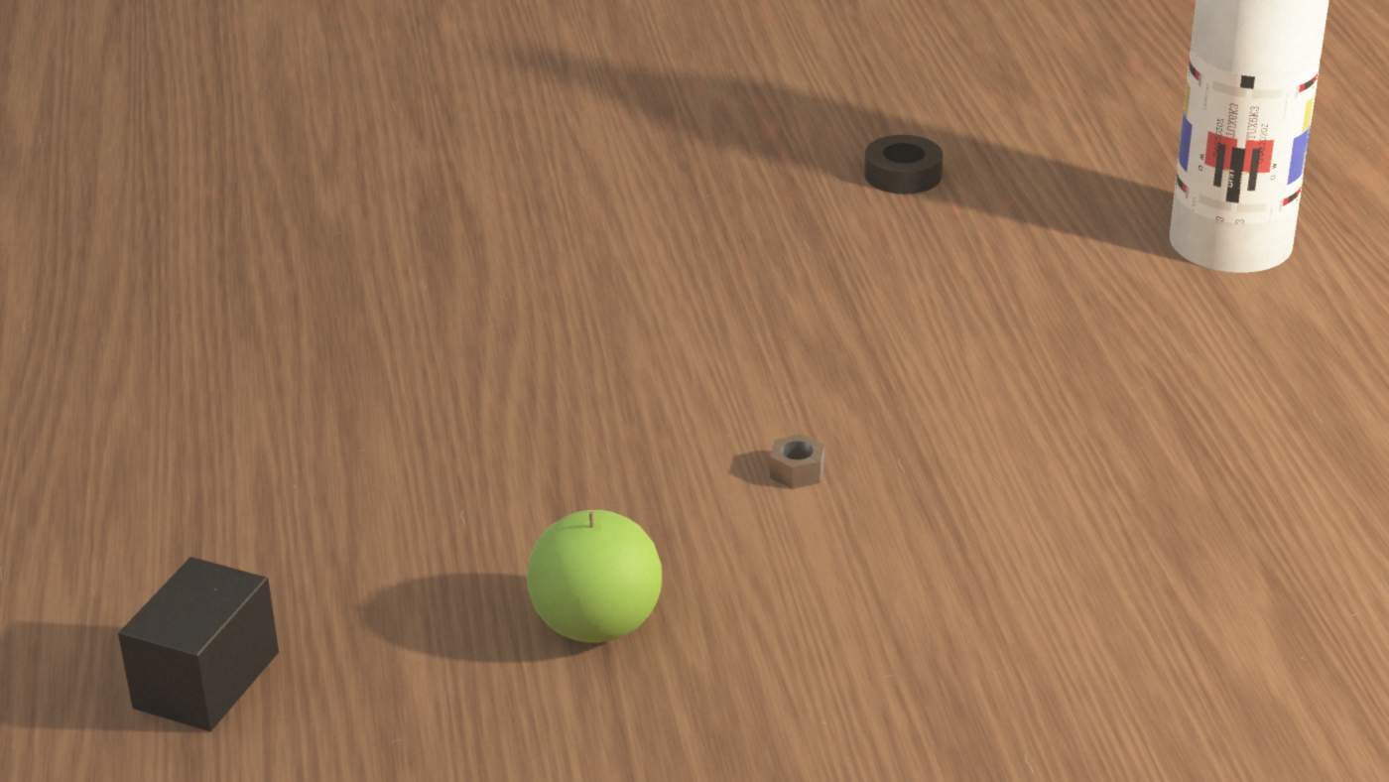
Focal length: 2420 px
point (244, 609) distance to camera (metres): 1.34
point (1172, 77) distance to camera (metres): 1.97
point (573, 639) distance to camera (metres): 1.38
the box at (198, 643) distance to camera (metres): 1.31
